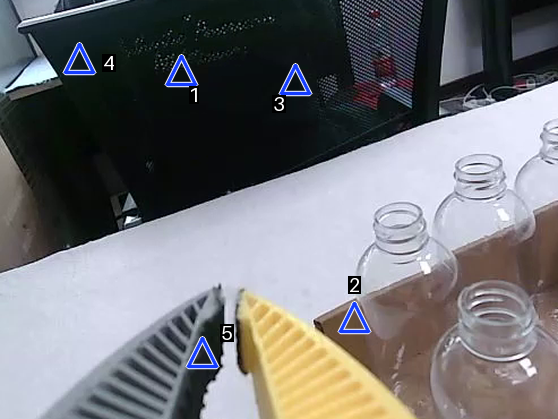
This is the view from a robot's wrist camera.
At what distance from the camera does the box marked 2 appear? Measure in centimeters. Depth: 27.0 cm.
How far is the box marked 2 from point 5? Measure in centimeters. My estimate is 17.4 cm.
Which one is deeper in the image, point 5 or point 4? That would be point 4.
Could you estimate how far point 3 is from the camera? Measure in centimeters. It's roughly 69.6 cm from the lens.
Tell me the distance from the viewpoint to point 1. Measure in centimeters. The camera is 63.8 cm from point 1.
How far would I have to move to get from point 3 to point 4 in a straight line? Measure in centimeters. approx 27.8 cm
